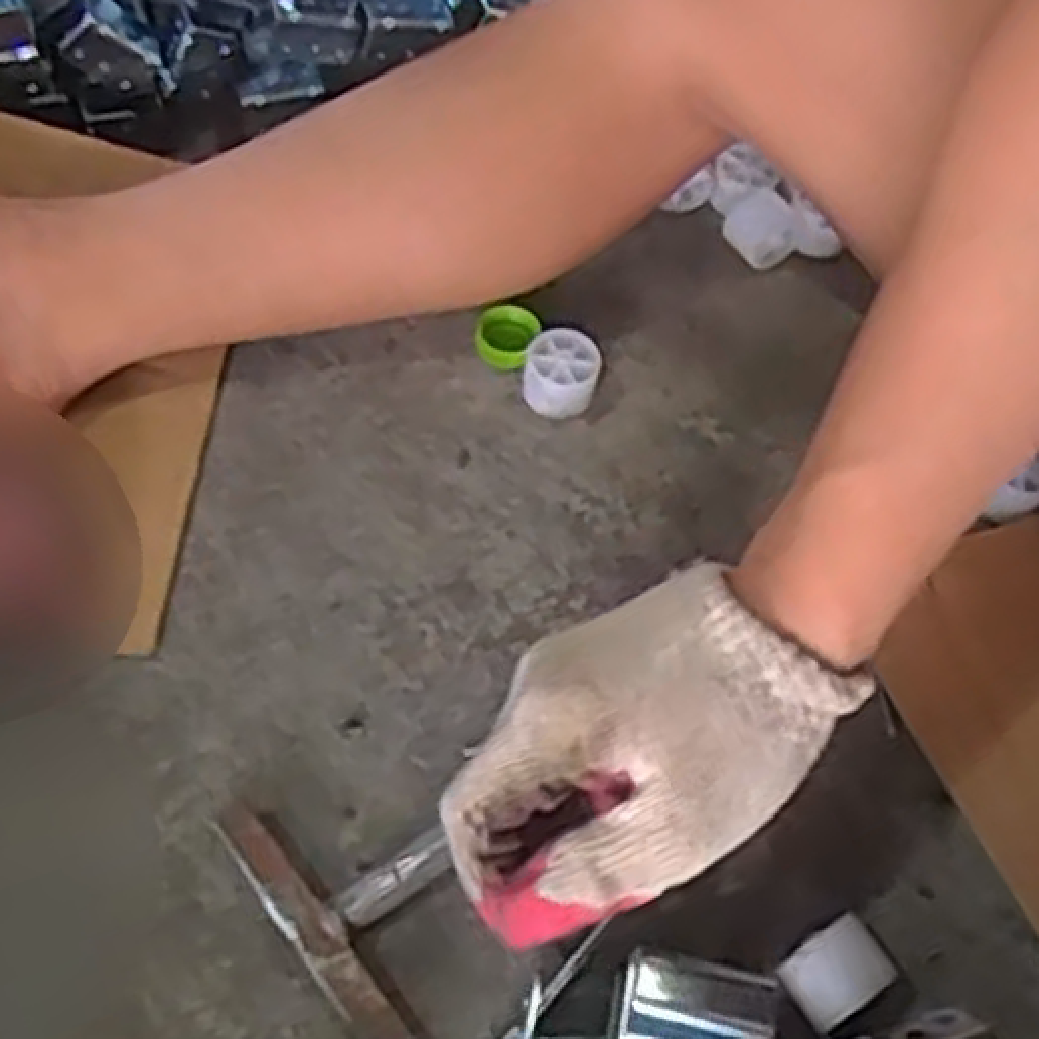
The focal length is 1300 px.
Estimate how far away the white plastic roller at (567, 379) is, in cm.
60.9
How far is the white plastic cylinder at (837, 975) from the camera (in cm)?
45.3
